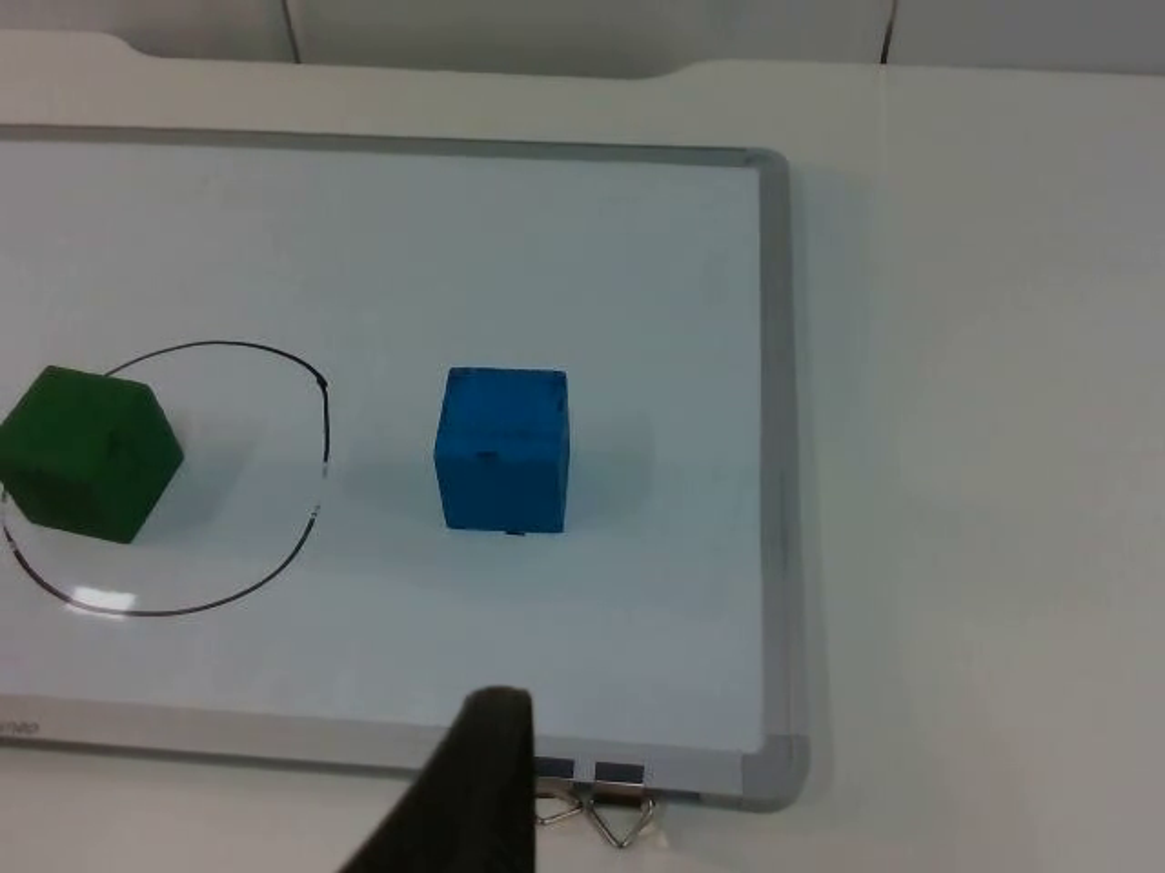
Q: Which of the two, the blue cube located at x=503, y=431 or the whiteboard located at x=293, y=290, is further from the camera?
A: the whiteboard
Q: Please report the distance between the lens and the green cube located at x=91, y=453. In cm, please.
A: 43.8 cm
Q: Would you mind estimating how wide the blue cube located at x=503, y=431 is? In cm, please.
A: 5.2 cm
